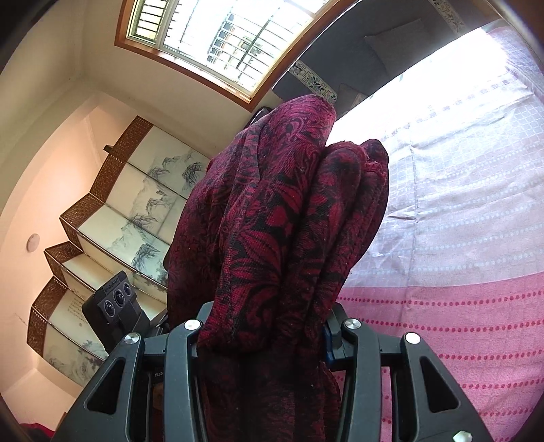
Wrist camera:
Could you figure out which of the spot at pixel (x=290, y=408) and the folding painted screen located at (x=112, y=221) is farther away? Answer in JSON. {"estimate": "folding painted screen located at (x=112, y=221)"}
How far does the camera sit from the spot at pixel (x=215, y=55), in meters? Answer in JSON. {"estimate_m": 1.346}
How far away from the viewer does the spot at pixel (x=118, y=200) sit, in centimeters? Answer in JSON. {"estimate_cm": 171.9}
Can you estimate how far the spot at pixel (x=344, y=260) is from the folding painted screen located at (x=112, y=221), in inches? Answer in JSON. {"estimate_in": 88.8}
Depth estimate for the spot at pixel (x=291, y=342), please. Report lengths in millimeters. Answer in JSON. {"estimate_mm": 85}
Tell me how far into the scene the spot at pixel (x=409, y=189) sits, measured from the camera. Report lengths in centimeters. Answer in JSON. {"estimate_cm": 18.8}
